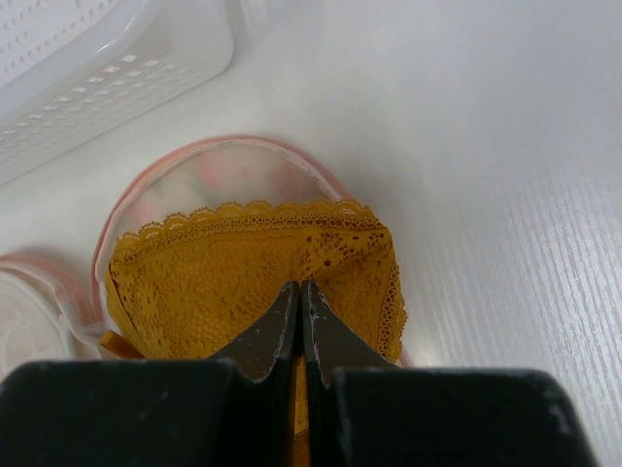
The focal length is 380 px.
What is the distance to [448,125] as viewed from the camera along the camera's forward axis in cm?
18.9

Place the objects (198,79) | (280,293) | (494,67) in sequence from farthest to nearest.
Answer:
(198,79) > (494,67) > (280,293)

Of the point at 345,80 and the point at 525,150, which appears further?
the point at 345,80

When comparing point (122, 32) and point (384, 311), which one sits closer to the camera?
point (122, 32)

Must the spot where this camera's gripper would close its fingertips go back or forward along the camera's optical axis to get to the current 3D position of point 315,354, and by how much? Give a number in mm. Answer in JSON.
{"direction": "back", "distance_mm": 69}

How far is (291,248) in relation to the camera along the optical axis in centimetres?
16.1

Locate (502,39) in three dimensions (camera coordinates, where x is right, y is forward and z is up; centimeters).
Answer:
(9.2, 17.9, 9.4)

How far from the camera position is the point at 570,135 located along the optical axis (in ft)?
0.559

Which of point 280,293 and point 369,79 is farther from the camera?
point 369,79

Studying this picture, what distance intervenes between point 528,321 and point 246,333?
0.482 ft

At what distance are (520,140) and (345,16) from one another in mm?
113

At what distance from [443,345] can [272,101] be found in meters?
0.165

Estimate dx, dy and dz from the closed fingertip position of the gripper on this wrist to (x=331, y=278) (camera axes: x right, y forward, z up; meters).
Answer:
(0.012, 0.009, 0.003)

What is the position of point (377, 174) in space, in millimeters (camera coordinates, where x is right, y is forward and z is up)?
(35, 202, 33)

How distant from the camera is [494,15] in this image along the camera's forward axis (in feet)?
0.592

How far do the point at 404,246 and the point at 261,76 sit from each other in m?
0.130

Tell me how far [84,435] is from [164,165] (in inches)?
9.56

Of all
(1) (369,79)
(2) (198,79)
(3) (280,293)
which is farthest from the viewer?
(2) (198,79)

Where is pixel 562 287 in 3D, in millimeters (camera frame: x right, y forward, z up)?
(115, 173, -23)

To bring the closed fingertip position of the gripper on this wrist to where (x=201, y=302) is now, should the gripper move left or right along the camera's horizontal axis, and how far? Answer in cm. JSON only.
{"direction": "left", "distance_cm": 4.5}

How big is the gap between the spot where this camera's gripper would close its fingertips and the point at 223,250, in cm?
4.0

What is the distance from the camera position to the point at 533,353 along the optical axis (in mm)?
178

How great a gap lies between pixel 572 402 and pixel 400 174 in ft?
0.437

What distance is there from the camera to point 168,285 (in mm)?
174

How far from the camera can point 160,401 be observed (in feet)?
0.104

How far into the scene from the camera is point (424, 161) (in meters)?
0.193

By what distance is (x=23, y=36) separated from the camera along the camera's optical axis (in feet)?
0.970
